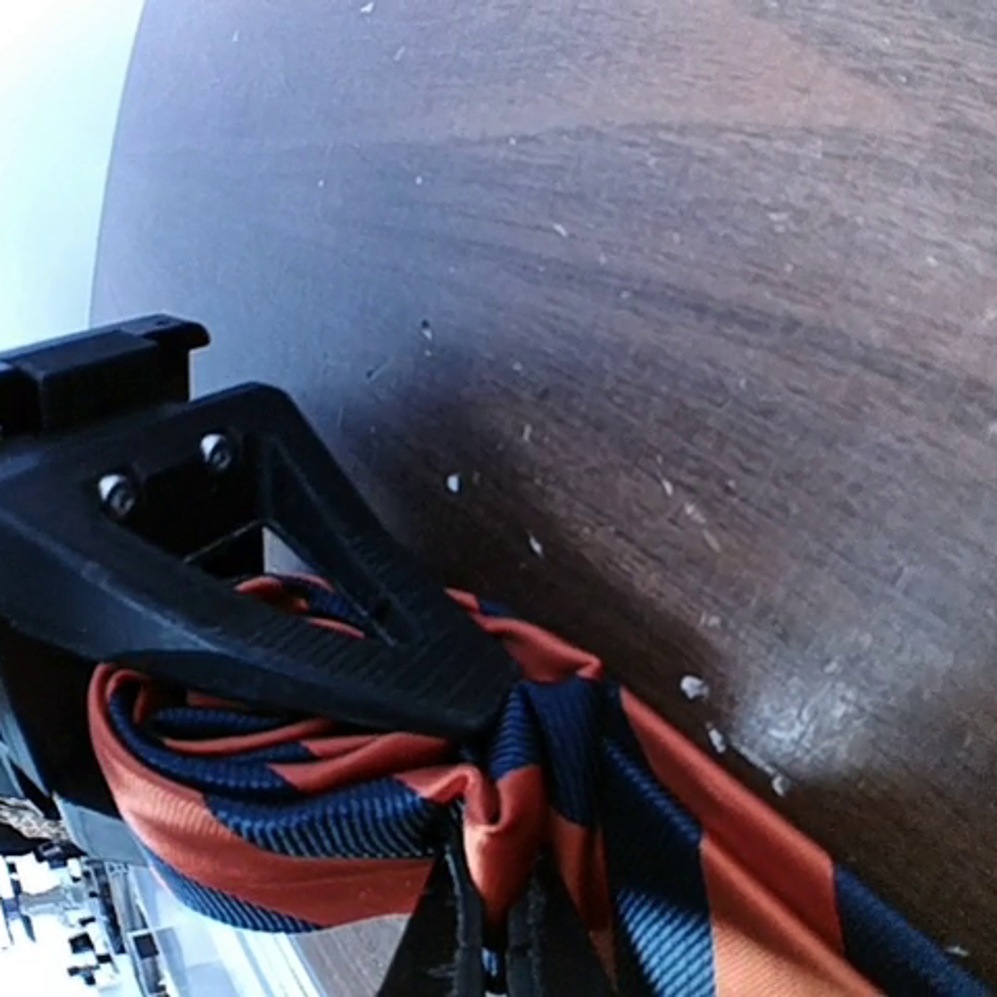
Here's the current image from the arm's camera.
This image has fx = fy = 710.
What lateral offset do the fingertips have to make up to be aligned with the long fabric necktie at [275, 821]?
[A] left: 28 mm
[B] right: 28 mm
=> A
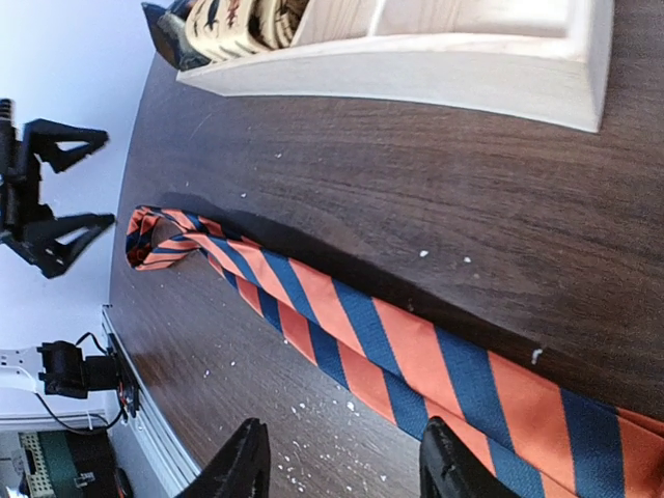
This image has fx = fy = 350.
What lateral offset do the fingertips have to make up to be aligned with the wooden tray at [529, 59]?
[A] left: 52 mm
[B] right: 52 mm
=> B
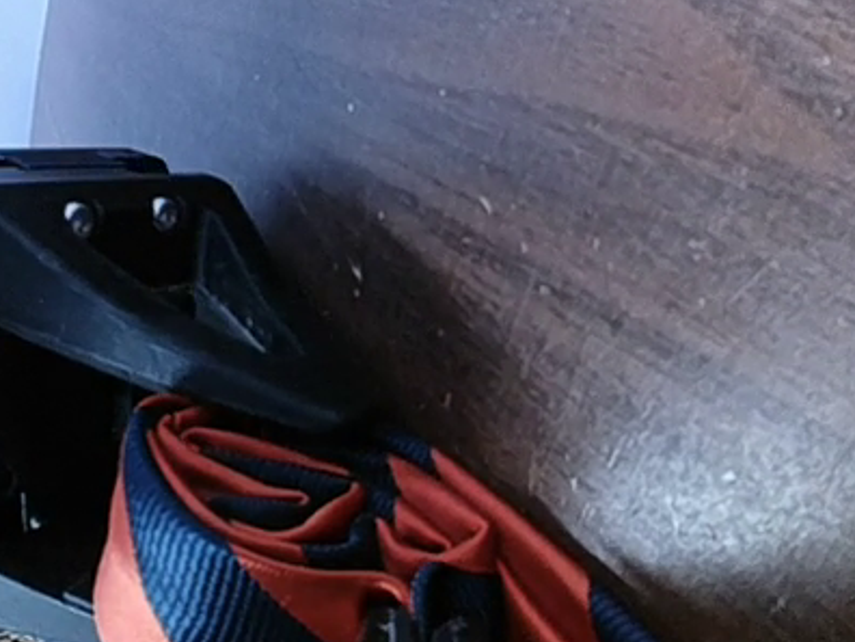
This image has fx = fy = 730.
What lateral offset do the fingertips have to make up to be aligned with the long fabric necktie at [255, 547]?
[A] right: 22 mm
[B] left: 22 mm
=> B
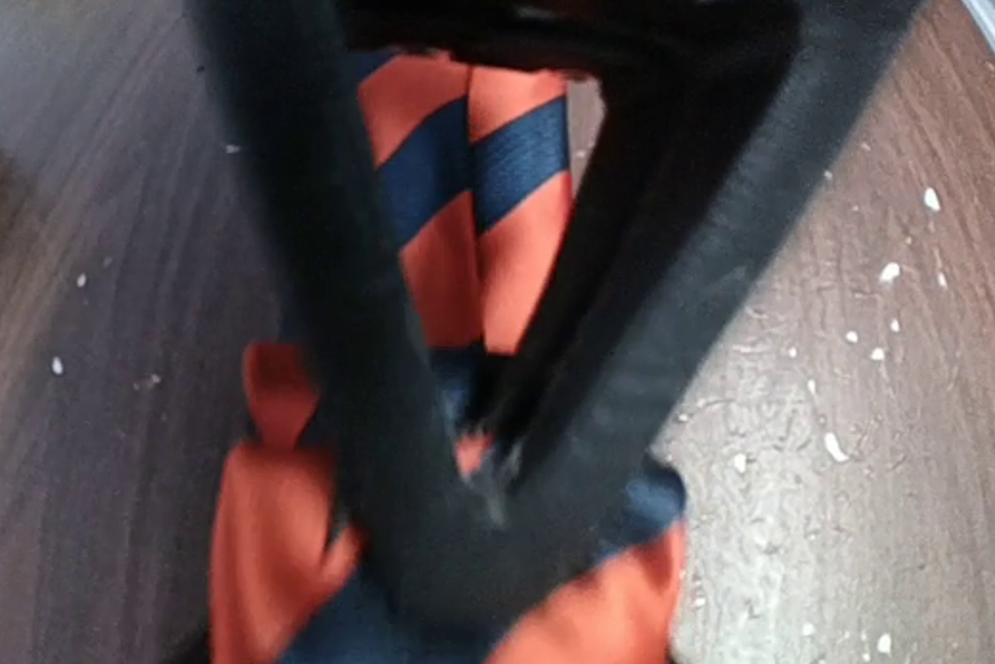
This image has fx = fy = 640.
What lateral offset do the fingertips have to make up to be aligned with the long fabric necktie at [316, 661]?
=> left: 11 mm
